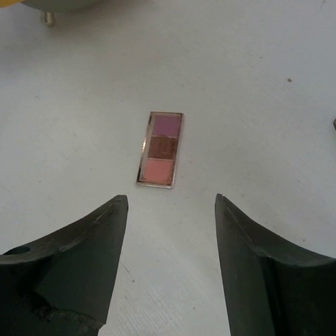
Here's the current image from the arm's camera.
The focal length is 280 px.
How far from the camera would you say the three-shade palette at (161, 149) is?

357 millimetres

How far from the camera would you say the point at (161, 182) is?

340 millimetres

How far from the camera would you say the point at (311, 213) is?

301 millimetres

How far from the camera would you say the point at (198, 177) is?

340 millimetres

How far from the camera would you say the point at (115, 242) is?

127 millimetres

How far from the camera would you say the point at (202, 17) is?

441 millimetres

